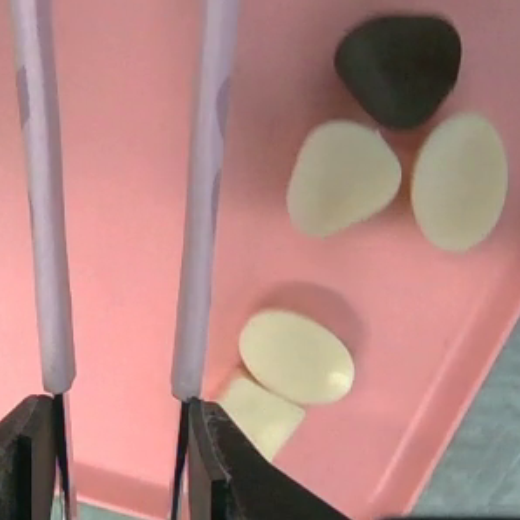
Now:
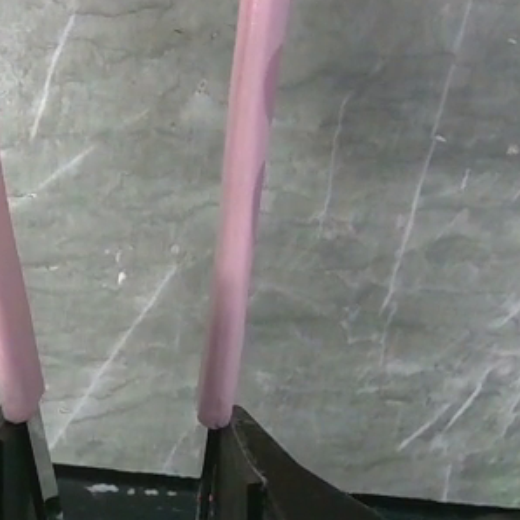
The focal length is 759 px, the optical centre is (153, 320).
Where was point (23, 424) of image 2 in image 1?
on the gripper
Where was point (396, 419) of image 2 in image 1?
out of view
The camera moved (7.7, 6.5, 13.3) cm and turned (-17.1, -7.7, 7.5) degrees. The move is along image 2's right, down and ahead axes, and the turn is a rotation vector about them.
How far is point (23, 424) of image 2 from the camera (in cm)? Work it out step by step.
In image 1: it moves with the camera, so can't triangulate
Depth: about 13.4 cm
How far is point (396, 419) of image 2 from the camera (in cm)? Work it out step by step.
In image 1: out of view, so can't triangulate
Depth: about 24.0 cm
